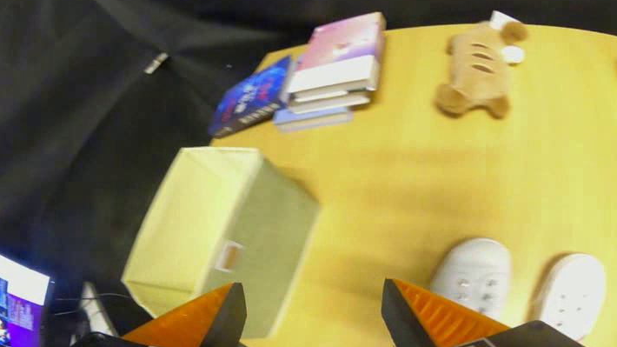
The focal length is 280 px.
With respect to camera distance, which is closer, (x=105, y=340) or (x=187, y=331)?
(x=105, y=340)

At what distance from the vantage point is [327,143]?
532 millimetres

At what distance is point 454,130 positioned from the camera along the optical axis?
40.4 cm

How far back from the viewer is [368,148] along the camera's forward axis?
0.47m

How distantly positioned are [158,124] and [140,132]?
88 mm

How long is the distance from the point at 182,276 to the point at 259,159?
1.059 ft

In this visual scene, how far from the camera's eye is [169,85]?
1.06 metres

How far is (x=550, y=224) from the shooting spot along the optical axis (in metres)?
0.25

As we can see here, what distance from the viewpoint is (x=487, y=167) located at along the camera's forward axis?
13.57 inches

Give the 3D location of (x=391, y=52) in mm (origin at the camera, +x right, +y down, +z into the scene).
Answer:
(190, -318, 580)

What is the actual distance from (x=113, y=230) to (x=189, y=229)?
0.70 metres

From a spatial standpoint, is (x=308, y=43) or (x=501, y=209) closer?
(x=501, y=209)

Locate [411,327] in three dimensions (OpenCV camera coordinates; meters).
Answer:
(0.042, 0.072, 0.095)

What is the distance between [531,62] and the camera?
1.224 ft

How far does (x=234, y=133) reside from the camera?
72.1cm

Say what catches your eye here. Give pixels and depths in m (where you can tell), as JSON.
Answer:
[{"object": "dark blue book", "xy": [253, 96], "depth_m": 0.637}, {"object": "lit screen", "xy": [7, 300]}, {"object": "tan plush toy", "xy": [477, 72], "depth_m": 0.358}, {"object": "wooden table", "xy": [444, 178], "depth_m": 0.375}, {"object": "pale green fabric storage box", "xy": [222, 230], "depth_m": 0.303}]

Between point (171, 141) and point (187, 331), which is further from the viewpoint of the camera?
point (171, 141)

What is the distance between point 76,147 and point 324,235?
990 mm
